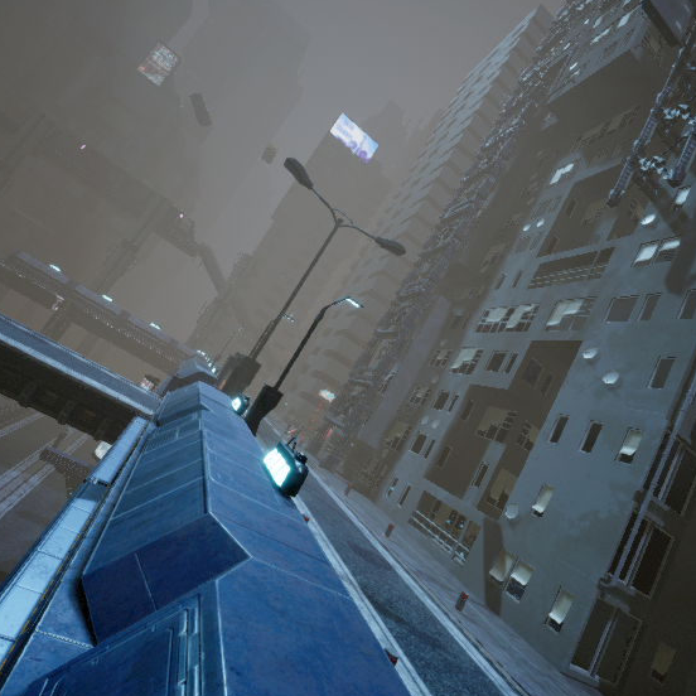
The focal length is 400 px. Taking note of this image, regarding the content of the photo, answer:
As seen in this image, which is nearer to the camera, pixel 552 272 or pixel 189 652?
pixel 189 652

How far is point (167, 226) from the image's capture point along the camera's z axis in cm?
5836

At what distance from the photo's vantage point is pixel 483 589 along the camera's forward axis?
619 inches

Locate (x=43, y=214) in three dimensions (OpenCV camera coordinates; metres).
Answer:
(-47.70, -20.85, 63.24)

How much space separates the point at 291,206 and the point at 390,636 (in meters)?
78.2

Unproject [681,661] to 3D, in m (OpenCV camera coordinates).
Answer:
(12.05, 11.32, 14.56)

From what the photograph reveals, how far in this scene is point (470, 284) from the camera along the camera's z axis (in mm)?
31219

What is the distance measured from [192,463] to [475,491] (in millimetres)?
19203

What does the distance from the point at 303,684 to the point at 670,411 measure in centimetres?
1638

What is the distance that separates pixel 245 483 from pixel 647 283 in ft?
63.7

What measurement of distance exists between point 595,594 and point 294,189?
79700mm

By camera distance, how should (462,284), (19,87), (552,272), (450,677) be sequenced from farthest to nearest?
(19,87), (462,284), (552,272), (450,677)

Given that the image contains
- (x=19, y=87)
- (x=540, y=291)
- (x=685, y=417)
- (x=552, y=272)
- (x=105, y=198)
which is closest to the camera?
(x=685, y=417)

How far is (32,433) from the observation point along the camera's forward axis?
126 ft

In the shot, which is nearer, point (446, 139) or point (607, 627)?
point (607, 627)

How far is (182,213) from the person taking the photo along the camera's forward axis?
59490mm

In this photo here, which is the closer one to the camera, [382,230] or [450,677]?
[450,677]

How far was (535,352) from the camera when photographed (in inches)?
840

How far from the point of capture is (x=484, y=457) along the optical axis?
21547 millimetres

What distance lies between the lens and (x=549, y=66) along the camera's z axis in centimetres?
3288

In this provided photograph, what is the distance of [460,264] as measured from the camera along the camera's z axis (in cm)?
3043

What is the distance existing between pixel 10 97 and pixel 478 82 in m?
74.2

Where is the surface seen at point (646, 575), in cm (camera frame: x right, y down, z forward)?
(1013, 773, 1369)
